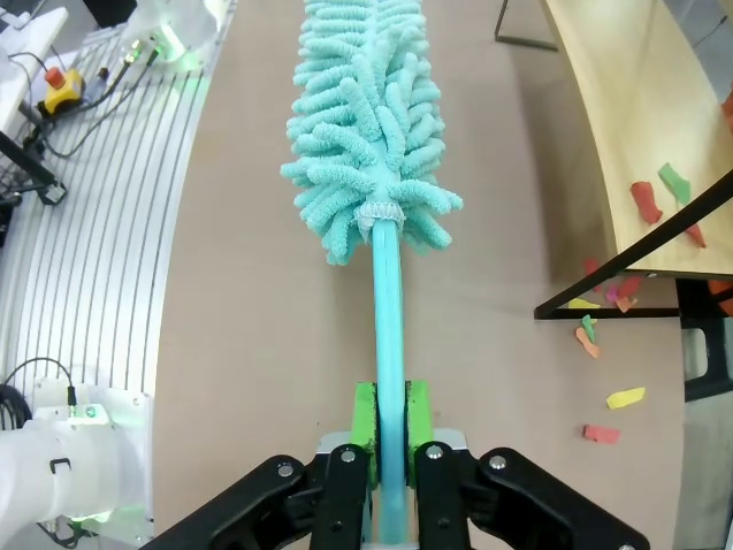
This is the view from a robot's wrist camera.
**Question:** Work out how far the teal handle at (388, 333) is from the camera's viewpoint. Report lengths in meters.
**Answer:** 0.140 m

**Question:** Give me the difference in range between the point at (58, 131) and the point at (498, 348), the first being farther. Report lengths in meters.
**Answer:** 0.315 m

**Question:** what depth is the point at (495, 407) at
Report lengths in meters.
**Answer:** 0.364 m

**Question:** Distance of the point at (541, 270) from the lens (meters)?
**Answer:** 0.392 m

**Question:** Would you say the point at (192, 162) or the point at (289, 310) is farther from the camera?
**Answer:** the point at (192, 162)

